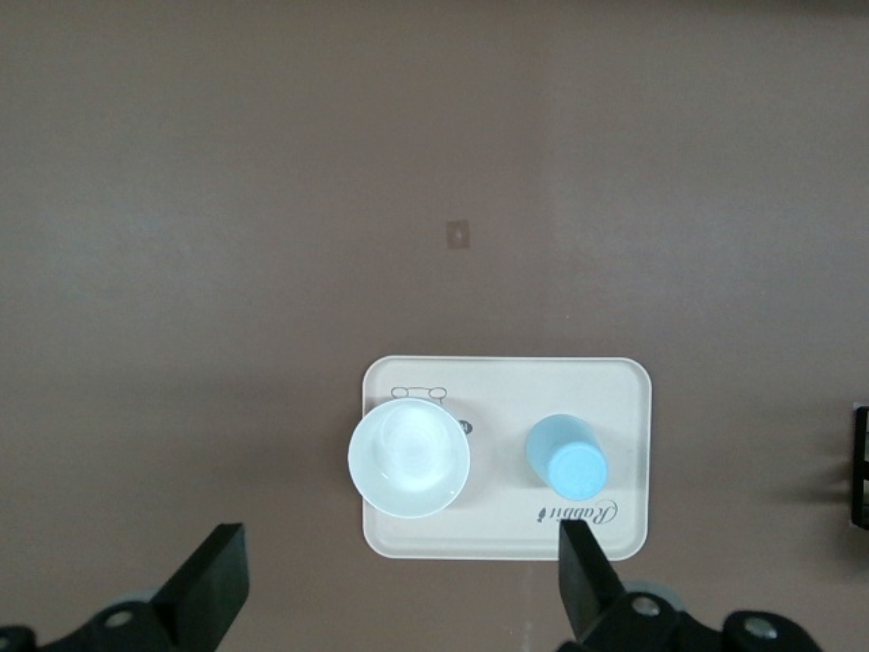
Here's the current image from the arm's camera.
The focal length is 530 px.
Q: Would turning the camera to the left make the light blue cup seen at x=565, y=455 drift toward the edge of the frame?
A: yes
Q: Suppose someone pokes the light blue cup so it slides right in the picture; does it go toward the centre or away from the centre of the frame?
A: away from the centre
